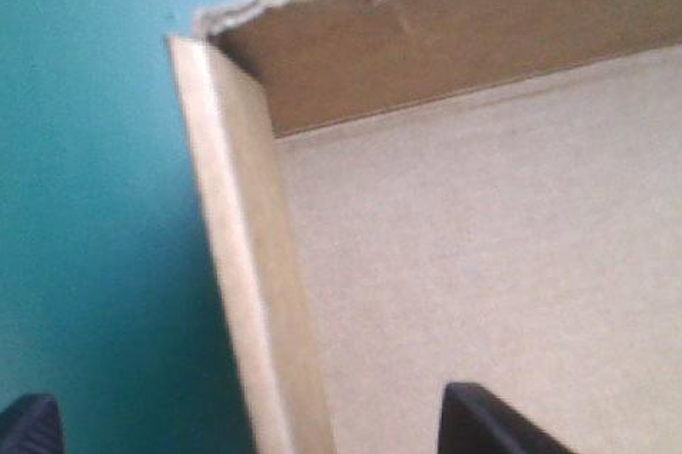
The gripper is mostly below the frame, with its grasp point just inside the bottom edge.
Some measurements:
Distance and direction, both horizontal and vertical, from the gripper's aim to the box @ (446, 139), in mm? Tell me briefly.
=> Translate 52 millimeters to the right and 34 millimeters up.
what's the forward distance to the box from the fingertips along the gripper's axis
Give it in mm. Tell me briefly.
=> I'd say 82 millimeters.
